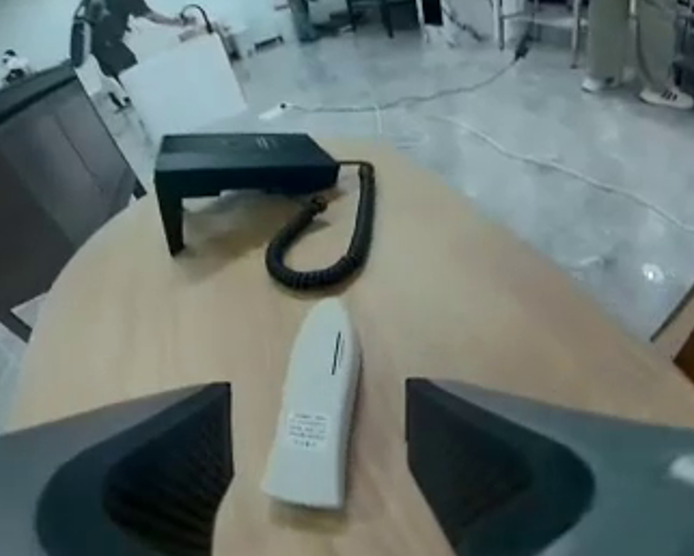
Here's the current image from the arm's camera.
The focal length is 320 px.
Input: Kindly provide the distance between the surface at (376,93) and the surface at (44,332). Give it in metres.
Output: Straight line: 1.923 metres.
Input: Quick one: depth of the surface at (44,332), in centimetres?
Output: 28.8 centimetres from the camera.
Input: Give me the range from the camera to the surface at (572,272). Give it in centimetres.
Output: Estimated at 73.2 centimetres.
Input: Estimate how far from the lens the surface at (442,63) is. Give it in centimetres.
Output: About 189.1 centimetres from the camera.
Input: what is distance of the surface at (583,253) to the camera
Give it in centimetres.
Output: About 75.5 centimetres.
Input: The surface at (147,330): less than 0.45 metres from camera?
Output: yes
